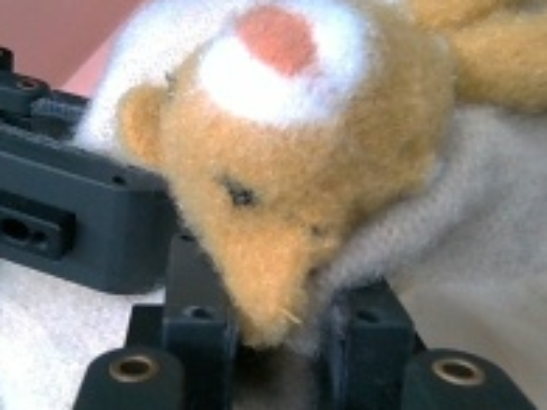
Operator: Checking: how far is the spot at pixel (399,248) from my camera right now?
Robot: 8.9 centimeters.
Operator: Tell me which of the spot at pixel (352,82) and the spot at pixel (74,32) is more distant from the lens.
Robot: The spot at pixel (74,32).
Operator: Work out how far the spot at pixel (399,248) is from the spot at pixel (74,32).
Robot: 33.4 centimeters.
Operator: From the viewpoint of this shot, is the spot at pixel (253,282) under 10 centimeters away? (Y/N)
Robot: Y.
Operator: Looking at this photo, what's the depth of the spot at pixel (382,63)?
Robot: 9.5 centimeters.
